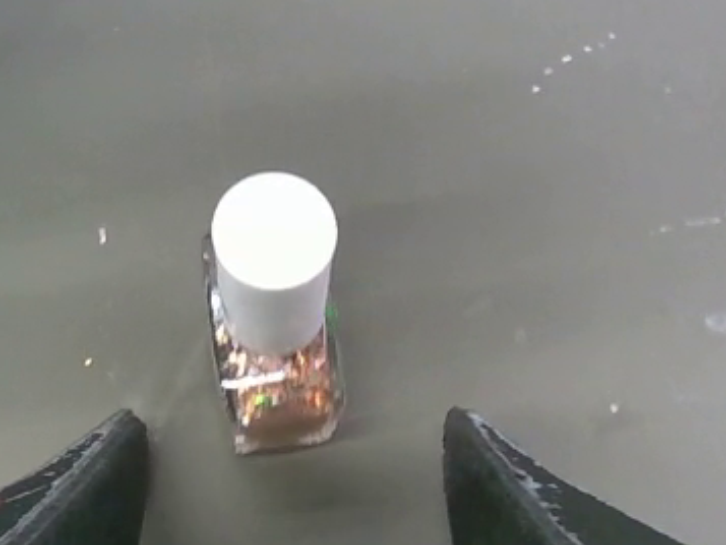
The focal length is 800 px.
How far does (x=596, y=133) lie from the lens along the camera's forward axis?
187 mm

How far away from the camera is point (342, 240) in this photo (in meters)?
0.169

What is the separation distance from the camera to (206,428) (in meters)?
0.151

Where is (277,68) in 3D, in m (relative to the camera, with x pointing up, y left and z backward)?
(0.046, 0.020, -0.184)

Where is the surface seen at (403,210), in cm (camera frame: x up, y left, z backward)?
(1.3, -0.9, -17.3)

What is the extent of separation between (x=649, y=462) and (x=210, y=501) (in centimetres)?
8.6

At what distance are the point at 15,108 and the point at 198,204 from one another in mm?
47

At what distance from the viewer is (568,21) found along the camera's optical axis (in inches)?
7.80

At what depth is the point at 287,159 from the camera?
0.175 meters

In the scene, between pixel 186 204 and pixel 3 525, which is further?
pixel 186 204

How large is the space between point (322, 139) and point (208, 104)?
2.7 cm

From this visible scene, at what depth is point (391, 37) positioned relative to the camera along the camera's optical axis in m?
0.190

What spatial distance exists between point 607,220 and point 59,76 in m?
0.125

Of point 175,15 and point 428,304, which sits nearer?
point 428,304

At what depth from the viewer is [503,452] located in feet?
0.415

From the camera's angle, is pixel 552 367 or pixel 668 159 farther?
pixel 668 159

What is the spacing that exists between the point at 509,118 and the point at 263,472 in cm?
9.7

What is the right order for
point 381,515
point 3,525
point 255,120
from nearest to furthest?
point 3,525 → point 381,515 → point 255,120

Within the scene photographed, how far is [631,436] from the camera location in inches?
6.31

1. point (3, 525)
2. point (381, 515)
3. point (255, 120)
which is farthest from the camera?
point (255, 120)

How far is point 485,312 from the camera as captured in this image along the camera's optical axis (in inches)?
6.56

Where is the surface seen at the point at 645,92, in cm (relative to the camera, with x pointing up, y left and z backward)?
(4.2, -6.6, -19.3)

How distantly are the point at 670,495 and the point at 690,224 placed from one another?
60 mm
